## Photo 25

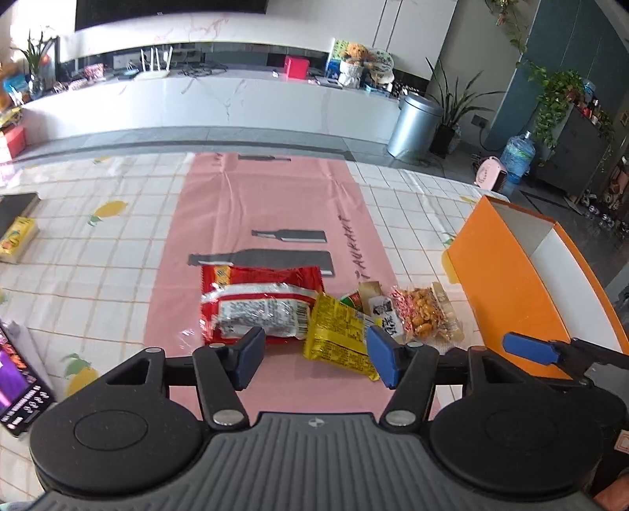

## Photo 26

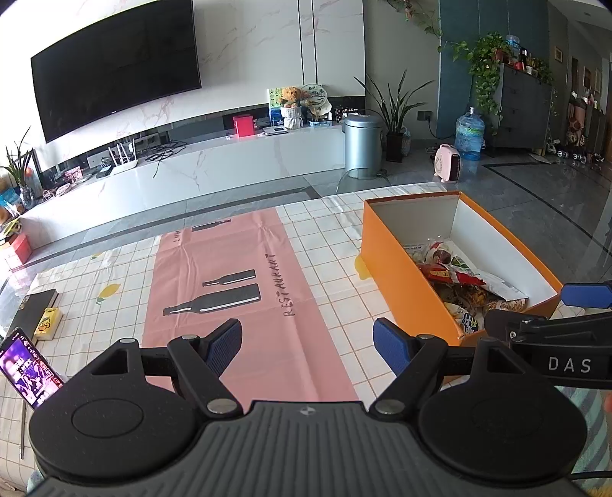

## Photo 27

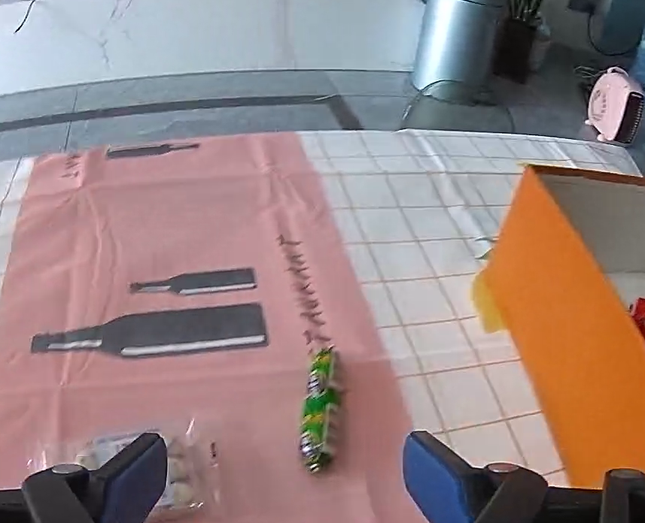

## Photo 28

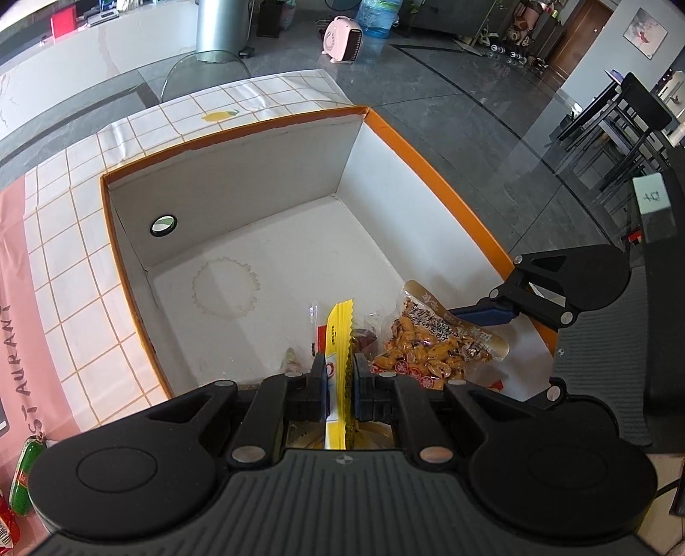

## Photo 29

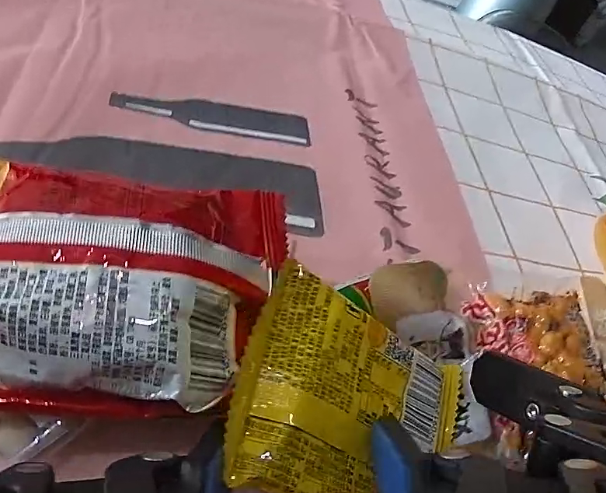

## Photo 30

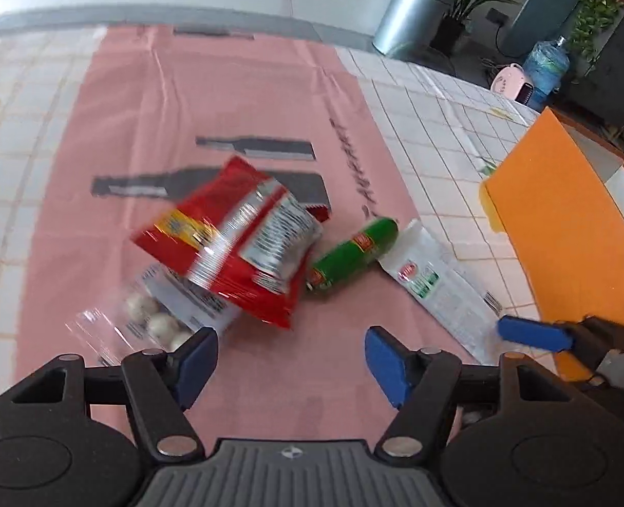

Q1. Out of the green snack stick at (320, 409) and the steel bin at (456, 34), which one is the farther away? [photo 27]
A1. steel bin

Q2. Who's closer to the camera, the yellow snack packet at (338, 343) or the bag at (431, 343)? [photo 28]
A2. yellow snack packet

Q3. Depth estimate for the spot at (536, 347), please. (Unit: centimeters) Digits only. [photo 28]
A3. 20.0

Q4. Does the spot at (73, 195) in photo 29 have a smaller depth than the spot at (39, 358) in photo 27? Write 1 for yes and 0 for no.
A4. 1

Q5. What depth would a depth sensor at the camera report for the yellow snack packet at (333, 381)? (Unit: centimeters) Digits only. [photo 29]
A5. 15.6

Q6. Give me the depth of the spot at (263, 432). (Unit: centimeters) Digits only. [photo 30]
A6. 18.6

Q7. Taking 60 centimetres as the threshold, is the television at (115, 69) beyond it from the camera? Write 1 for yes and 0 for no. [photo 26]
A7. 1

